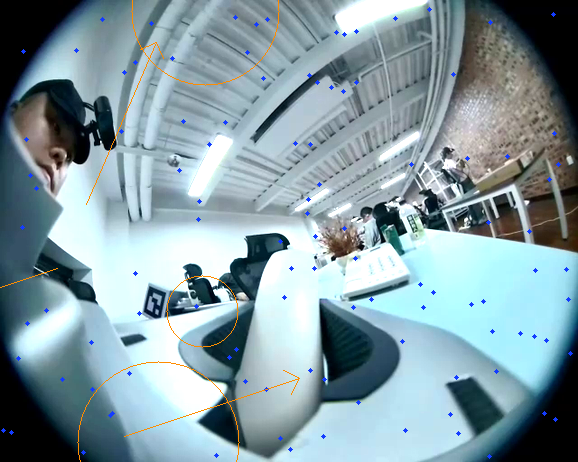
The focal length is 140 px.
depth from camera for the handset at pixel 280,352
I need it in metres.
0.06m.

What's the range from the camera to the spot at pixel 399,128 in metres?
2.55m.

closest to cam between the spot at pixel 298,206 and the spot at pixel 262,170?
The spot at pixel 262,170.

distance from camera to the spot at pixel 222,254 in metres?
2.81m.

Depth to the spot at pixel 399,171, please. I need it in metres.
4.14m.

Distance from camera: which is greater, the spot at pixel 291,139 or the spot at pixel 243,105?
The spot at pixel 291,139.

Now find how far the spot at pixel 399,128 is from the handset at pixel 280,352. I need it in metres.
4.75m.

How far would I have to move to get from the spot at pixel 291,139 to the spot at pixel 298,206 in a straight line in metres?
2.78m.

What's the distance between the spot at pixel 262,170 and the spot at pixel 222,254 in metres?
2.10m.

